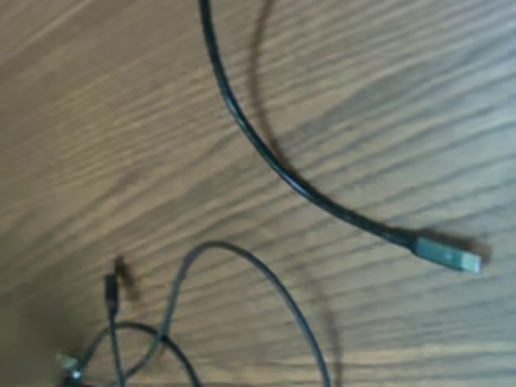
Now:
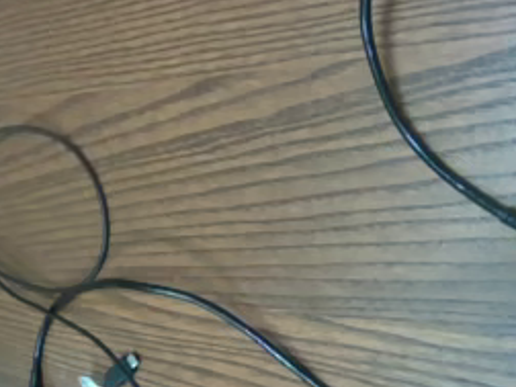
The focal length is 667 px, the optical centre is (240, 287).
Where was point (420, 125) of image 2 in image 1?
[305, 175]
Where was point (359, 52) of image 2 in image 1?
[240, 124]
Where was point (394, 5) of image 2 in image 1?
[256, 78]
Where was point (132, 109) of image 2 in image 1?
[75, 213]
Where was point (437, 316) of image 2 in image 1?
[363, 338]
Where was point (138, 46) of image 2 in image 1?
[67, 158]
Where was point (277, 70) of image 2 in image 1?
[181, 154]
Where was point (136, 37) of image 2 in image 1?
[64, 151]
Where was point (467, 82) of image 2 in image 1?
[331, 130]
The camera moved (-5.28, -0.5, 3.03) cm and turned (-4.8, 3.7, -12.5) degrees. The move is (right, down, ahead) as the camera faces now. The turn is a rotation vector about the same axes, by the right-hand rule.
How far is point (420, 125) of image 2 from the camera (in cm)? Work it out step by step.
Same point in image 1: (305, 175)
Lens distortion: small
Without the rotation = (305, 175) rotated by (4.8, -3.7, 12.5) degrees = (292, 130)
Parallax in x = 292 − 420 = -128 px
Pixels from centre = 292 − 240 = 52 px
Depth = (focal length × move right − pixels from centre × move ahead) / parallax = (667 × (-5.28) − 52 × 3.03) / (-128) = (-3521.76 − 157.56) / (-128) = -3679.32 / (-128) = 28.7 cm
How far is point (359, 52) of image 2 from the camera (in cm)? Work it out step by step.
Same point in image 1: (240, 124)
Lens distortion: small
Without the rotation = (240, 124) rotated by (4.8, -3.7, 12.5) degrees = (239, 63)
Parallax in x = 239 − 359 = -120 px
Pixels from centre = 239 − 240 = -1 px
Depth = (focal length × move right − pixels from centre × move ahead) / parallax = (667 × (-5.28) − (-1) × 3.03) / (-120) = (-3521.76 − (-3.03)) / (-120) = -3518.73 / (-120) = 29.3 cm
